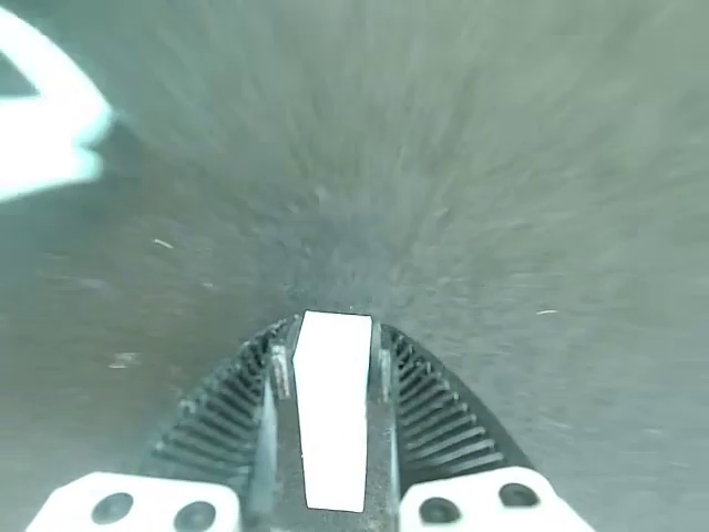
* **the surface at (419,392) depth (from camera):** 10.5 centimeters
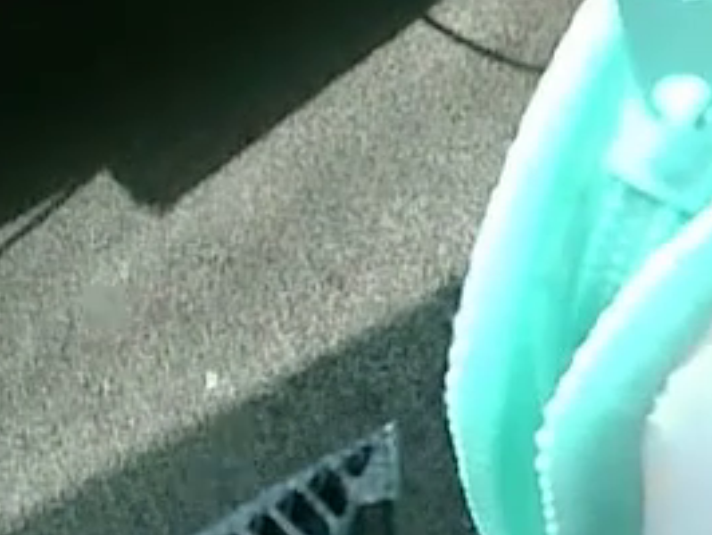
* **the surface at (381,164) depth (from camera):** 36.8 centimeters
